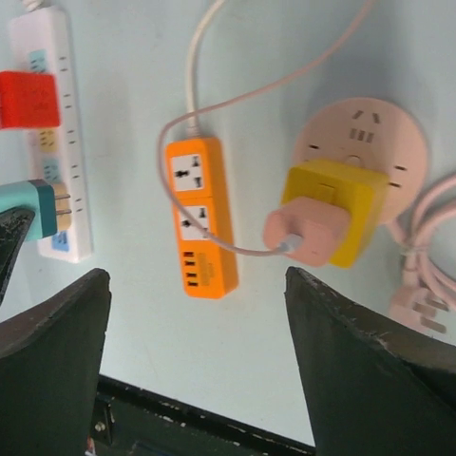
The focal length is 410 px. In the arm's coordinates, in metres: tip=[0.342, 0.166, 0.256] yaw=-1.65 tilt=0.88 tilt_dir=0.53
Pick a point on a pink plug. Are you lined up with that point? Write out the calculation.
Pink plug: pixel (306, 218)
Going straight down, the gripper lands at: (305, 228)
Offset right in the image ≈ -0.001 m
Offset up in the image ≈ 0.005 m
Image right, in the arm's axes = (cos(yaw), sin(yaw)) = (cos(-1.65), sin(-1.65)) = (-0.079, -0.997)
Image up, in the arm's axes = (-sin(yaw), cos(yaw)) = (0.997, -0.079)
Move = offset right * image right + offset up * image up = -0.001 * (-0.079, -0.997) + 0.005 * (0.997, -0.079) = (0.005, 0.001) m
Target = tip + move = (0.342, 0.166) + (0.005, 0.001) = (0.347, 0.167) m
Length of the move = sqrt(0.005^2 + 0.001^2) = 0.005 m
Lined up (within 0.02 m)? 0.005 < 0.02, so yes
